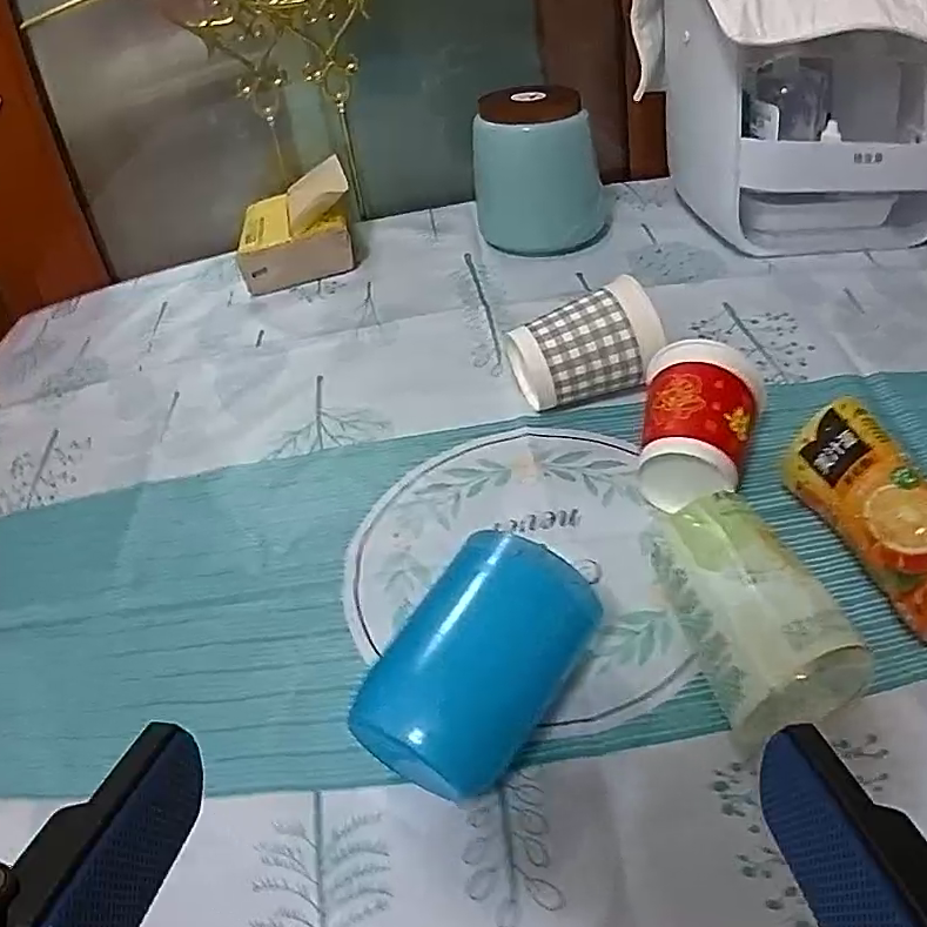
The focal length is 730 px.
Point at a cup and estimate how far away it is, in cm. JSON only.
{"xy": [475, 664], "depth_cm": 27.7}
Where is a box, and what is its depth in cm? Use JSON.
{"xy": [813, 125], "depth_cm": 47.3}
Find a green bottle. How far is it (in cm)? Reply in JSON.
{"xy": [760, 612], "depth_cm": 26.7}
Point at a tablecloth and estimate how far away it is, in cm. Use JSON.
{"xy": [290, 924], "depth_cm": 26.2}
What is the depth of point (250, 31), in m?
0.568
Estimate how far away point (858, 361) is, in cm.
45.7
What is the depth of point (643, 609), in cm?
34.8
